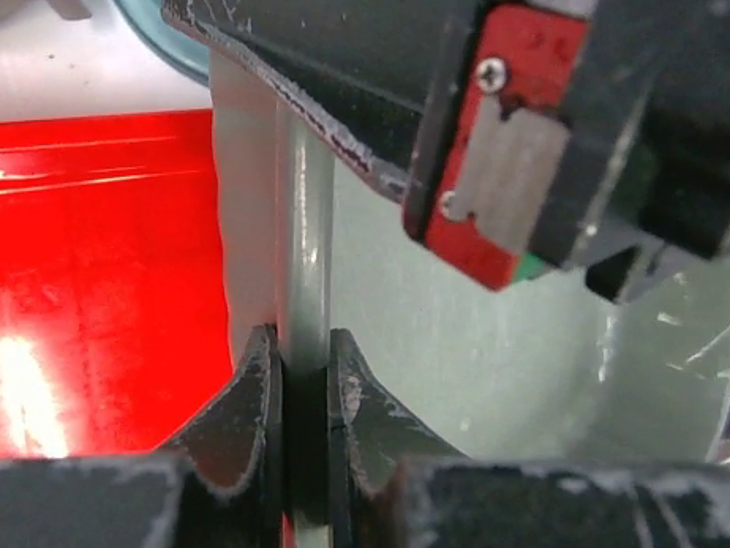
What's the camera's distance to the surface at (79, 411)?
33.2 cm
Can you estimate how far the surface at (62, 63) is from the surface at (56, 234)?
9.5 cm
If you stretched a string from the surface at (444, 401) straight to the surface at (98, 384), how long would it be?
20.9 cm
Tell me the distance from the camera to the surface at (98, 384).
33.5 cm
how far the surface at (79, 411) from the surface at (7, 98)
17.6 cm
